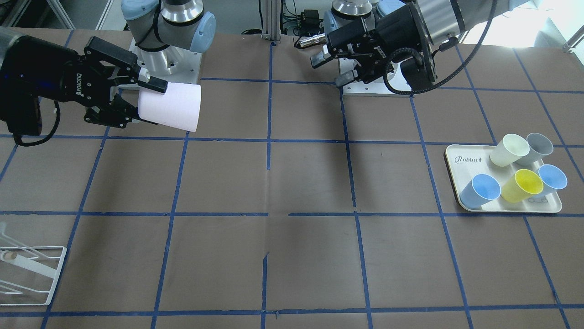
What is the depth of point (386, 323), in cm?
73.4
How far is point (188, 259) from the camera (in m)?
0.786
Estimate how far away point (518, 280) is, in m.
0.795
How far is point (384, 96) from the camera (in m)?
1.083
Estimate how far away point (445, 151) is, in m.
0.970
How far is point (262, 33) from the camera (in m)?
1.168
